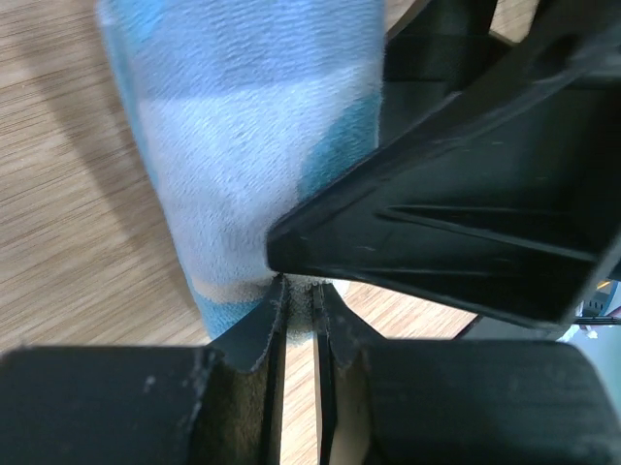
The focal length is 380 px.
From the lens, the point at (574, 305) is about 9 centimeters away.
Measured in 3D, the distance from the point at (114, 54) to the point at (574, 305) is 15 centimeters.
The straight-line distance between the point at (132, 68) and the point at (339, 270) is 8 centimeters.
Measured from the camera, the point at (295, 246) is 10 centimeters away.
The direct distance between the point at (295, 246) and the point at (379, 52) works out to 6 centimeters.
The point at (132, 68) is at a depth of 11 centimeters.
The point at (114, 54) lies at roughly 12 centimeters from the camera.
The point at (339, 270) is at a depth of 11 centimeters.
